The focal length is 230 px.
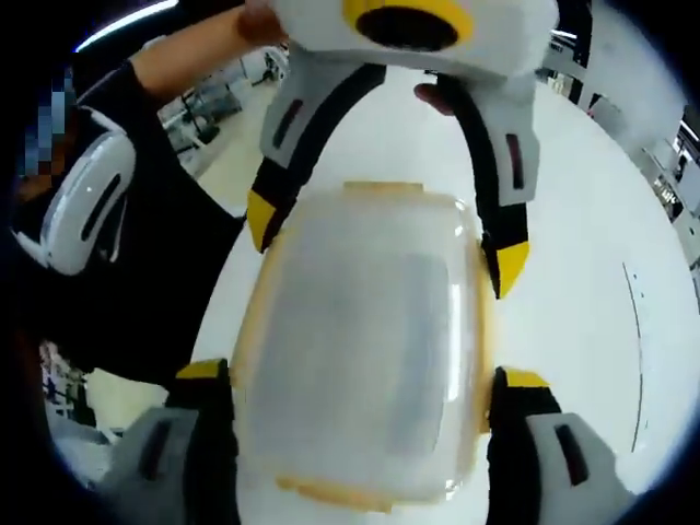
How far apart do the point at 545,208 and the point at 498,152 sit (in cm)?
26.4

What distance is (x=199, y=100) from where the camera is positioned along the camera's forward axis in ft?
7.21

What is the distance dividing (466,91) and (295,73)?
0.07 m

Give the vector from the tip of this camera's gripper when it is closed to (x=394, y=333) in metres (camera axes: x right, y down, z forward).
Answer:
(0.016, 0.002, 0.062)

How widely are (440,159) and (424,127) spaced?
0.387ft

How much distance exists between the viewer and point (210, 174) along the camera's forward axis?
1.91m

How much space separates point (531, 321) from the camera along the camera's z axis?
174 mm

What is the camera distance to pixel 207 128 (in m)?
2.43

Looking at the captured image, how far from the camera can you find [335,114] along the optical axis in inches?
3.72

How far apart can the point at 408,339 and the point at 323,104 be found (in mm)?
178

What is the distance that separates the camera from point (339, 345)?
0.621 feet

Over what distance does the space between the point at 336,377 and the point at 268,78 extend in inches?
222.34

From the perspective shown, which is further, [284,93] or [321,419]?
[321,419]

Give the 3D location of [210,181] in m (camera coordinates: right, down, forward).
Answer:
(-1.524, -0.853, 1.831)

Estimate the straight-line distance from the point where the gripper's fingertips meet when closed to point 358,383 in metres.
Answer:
0.06

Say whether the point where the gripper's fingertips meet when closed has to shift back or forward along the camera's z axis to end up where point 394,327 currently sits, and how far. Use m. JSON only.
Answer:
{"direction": "forward", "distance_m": 0.065}

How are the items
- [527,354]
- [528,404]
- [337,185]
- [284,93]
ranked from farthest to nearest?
[337,185] > [527,354] > [284,93] > [528,404]

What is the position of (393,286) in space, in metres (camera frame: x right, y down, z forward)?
(0.029, 0.019, 0.213)

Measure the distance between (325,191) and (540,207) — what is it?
30.4 cm

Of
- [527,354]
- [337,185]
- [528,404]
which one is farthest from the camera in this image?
[337,185]

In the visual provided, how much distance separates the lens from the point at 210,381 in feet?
0.22

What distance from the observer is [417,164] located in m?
0.31

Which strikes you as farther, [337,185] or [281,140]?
[337,185]

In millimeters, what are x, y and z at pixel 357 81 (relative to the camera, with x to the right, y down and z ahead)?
(-2, -82, 78)

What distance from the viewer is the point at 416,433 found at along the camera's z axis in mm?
142

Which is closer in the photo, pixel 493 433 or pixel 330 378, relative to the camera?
pixel 493 433

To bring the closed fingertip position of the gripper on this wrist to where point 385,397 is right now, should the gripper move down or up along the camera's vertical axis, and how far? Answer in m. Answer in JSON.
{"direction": "down", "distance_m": 0.050}
